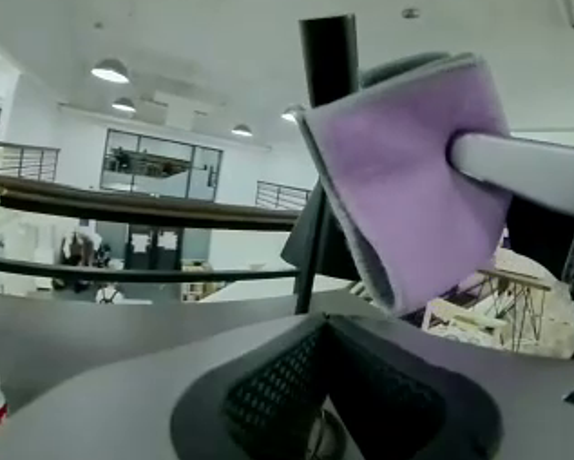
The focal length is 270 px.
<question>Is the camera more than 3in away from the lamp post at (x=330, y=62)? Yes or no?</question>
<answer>Yes</answer>
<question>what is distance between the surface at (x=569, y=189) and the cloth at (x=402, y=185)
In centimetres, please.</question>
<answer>Around 8.8cm</answer>
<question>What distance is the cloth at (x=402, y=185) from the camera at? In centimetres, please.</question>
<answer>Around 14.7cm</answer>
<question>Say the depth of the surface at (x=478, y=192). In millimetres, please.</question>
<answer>Around 141mm</answer>
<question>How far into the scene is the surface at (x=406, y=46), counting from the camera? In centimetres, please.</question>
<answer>Around 318.3cm</answer>
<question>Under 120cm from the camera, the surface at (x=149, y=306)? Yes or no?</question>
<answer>Yes</answer>
